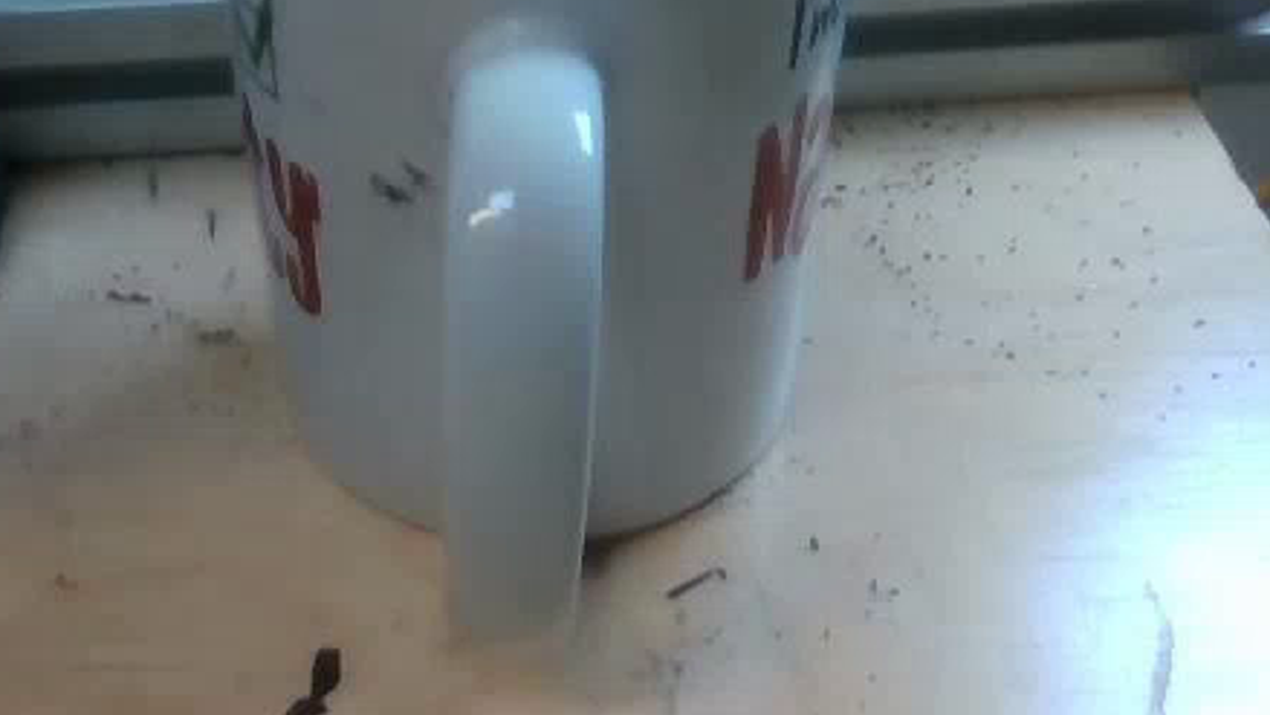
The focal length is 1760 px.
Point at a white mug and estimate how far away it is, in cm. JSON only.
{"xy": [542, 204], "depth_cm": 18.8}
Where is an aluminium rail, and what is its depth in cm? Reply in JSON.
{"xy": [1063, 15], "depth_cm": 32.7}
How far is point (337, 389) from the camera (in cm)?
25.7
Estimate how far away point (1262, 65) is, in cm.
33.4
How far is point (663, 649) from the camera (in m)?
0.247
